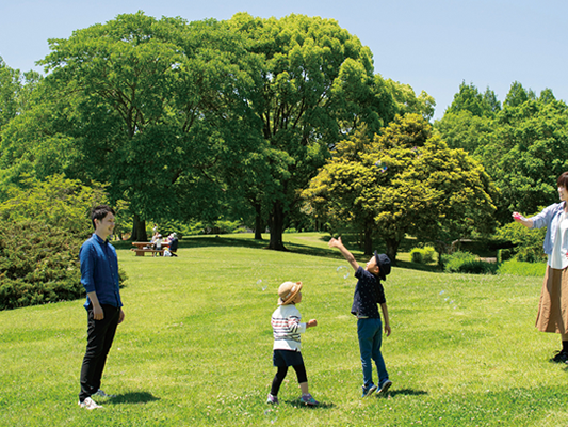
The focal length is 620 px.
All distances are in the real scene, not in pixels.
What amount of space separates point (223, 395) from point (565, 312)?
3.74m

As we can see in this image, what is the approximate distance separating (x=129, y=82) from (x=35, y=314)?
2406 centimetres

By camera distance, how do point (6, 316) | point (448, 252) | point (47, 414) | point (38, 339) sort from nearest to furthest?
point (47, 414), point (38, 339), point (6, 316), point (448, 252)

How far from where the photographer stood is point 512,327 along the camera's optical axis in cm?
951

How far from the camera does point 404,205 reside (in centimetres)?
2935

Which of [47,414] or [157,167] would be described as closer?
[47,414]

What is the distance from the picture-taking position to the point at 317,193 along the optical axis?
3342 cm

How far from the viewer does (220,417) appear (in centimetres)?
563

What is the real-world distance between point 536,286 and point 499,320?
5508 millimetres

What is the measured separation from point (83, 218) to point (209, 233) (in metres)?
37.4

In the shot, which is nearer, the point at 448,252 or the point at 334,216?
the point at 334,216

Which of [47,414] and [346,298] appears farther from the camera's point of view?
[346,298]

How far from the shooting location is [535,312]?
1075cm

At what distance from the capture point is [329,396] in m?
6.17

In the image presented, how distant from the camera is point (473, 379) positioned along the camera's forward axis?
653 cm

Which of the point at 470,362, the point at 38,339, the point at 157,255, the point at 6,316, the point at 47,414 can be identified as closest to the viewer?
the point at 47,414

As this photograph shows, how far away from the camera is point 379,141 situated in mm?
33965

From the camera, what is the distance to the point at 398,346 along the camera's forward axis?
28.4ft

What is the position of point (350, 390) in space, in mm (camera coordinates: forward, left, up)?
(6355, -691, -1829)

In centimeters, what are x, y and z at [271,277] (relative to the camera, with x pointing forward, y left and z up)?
(1852, 36, -190)

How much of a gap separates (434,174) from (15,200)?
1896 cm

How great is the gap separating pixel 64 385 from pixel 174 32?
32256 millimetres

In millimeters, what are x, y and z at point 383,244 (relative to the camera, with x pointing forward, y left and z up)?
(42907, -6998, -2207)
